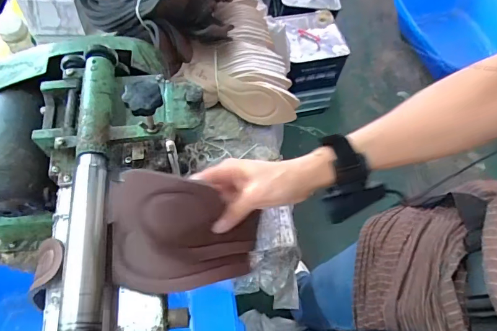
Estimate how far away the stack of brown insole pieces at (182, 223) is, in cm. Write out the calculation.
Opposite edges: (108, 210), (259, 211)
Physical size ≈ 15.0 cm
Size in the image = √((259 − 108)² + (211 − 210)²) = 151 px
Focal length ≈ 380 px
Depth = focal length × physical size / size in the image = 380 × 15.0 / 151 = 37.7 cm
